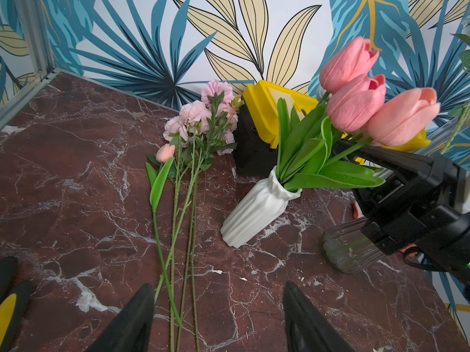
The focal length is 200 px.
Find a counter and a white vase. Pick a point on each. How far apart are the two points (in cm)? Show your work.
Counter: pixel (56, 185), depth ≈ 34.1 cm
White vase: pixel (257, 209), depth ≈ 31.4 cm
Offset across the image ≈ 34.1 cm
Depth offset = 34.1 - 31.4 = 2.7 cm
Distance = √(offset across the image² + depth offset²) = √(34.1² + 2.7²) = 34.2 cm
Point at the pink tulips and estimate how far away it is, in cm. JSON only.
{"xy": [364, 92], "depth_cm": 16.0}
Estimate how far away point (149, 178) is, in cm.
41.6
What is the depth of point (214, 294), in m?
0.340
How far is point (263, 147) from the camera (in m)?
0.439
